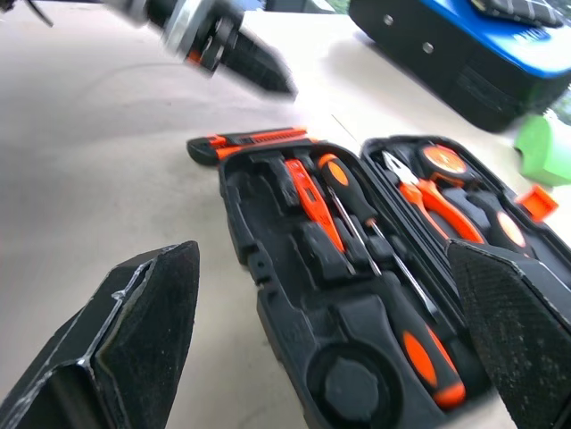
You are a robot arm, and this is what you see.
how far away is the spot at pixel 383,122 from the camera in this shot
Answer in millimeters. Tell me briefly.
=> Roughly 444 millimeters from the viewpoint.
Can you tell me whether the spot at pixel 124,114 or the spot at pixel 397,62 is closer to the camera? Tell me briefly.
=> The spot at pixel 124,114 is closer.
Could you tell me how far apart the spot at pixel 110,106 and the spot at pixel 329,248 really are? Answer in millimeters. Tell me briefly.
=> 267 millimeters
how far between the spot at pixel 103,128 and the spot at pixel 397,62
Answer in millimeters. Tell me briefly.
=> Roughly 473 millimeters in a straight line.
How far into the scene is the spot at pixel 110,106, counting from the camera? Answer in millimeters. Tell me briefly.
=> 356 millimeters, roughly.
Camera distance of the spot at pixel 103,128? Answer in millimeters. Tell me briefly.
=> Depth: 332 millimeters.
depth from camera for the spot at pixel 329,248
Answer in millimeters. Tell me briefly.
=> Depth: 265 millimeters.
